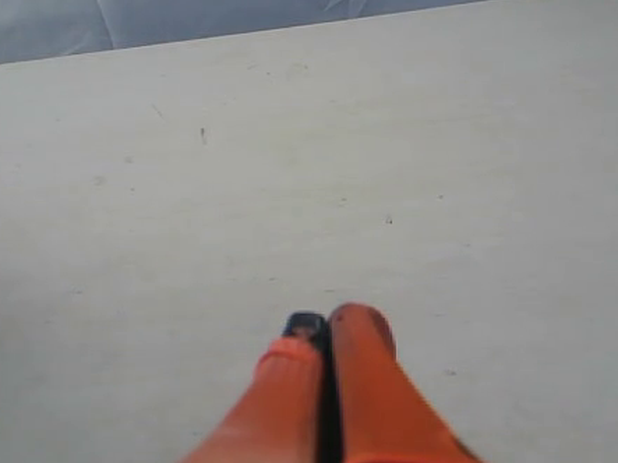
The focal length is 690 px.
Which is closer to the camera if you compare point (523,371) and point (27,274)? Answer in a sentence.
The closer one is point (523,371).

Which is closer to the camera if you compare point (134,307) and point (292,190)? Answer in a sentence.
The closer one is point (134,307).

Which is closer to the camera if you compare point (55,106) and point (144,247)? Answer in a sentence.
The closer one is point (144,247).

